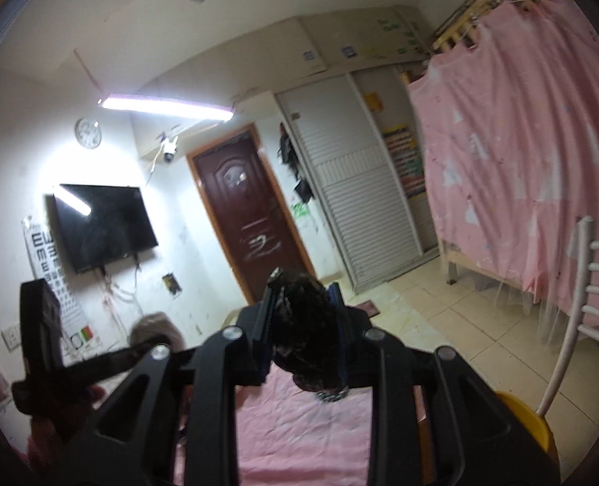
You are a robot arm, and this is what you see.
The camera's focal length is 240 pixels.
* **measured depth of pixel (381,229):** 2.10 m
* **pixel (117,324) depth (from camera):** 1.10 m
* **pixel (140,214) vs pixel (261,187) closest:** Pixel (140,214)
